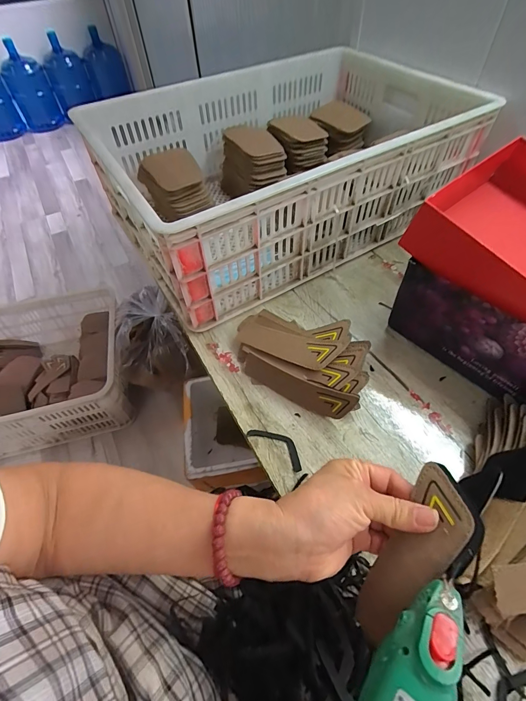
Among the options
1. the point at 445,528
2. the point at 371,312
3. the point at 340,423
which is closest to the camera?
the point at 445,528

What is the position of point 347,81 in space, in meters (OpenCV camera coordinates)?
(0.199, -0.633, 0.785)

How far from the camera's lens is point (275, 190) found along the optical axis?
16.05 inches

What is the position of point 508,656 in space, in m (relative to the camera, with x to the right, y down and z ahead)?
(0.212, 0.264, 0.288)

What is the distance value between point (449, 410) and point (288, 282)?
307 mm

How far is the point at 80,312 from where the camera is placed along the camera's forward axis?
121.2cm

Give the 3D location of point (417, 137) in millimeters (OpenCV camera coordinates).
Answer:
(226, -312, 489)

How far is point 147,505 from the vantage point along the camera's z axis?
25.5 centimetres

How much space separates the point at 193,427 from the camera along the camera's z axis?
0.840 metres

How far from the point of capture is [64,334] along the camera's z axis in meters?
1.268

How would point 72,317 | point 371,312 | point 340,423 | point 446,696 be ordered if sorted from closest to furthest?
point 446,696 → point 340,423 → point 371,312 → point 72,317

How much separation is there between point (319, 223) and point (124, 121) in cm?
44.0

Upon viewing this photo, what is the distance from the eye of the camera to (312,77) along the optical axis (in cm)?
77.1

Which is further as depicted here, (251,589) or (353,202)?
(353,202)

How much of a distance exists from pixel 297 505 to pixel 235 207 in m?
0.321

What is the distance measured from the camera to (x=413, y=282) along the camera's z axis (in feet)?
1.411

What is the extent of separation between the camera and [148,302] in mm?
975

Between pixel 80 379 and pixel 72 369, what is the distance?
0.162 feet

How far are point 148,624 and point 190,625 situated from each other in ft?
0.198

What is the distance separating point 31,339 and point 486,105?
1.455 m

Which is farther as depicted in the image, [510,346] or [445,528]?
[510,346]

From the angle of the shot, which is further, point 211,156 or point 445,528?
point 211,156

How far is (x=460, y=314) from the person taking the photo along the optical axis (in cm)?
40.3
